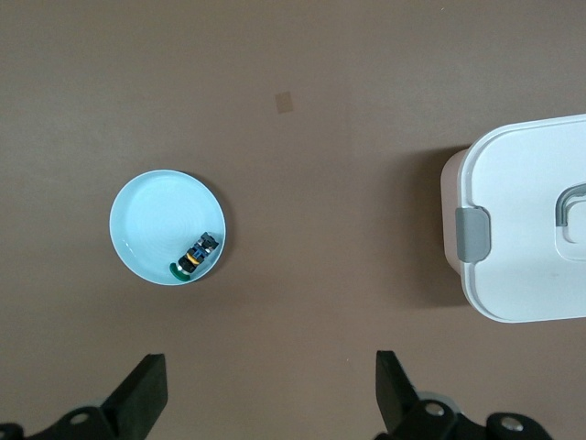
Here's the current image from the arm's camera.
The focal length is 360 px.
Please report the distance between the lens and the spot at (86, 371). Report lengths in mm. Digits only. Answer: 621
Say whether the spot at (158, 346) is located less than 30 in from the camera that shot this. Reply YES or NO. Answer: YES
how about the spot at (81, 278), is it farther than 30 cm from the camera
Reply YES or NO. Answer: YES
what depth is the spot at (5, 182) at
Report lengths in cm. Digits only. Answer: 57.1
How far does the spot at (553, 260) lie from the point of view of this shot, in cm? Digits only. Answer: 41.2
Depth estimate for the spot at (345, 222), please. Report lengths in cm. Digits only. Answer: 56.3
